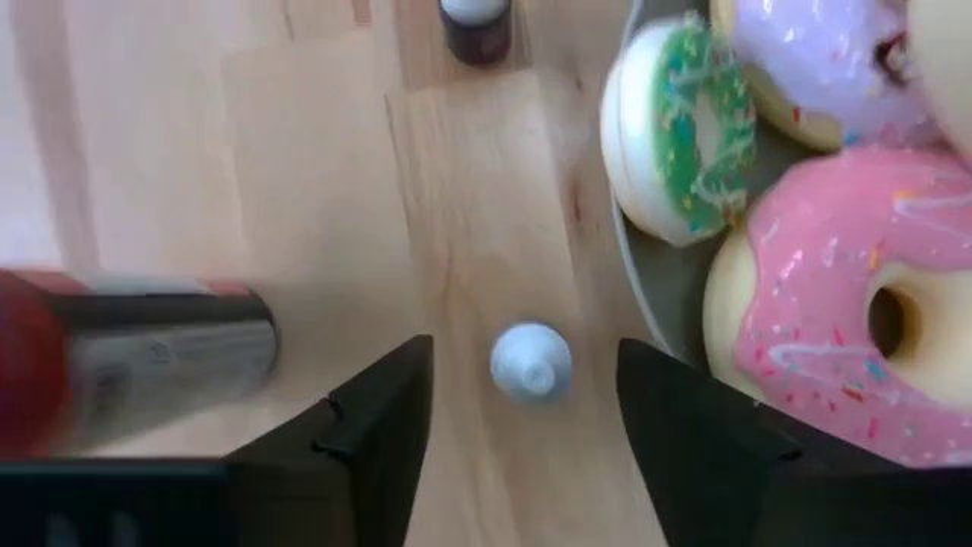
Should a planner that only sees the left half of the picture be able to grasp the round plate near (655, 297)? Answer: no
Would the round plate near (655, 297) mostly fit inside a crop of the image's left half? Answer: no
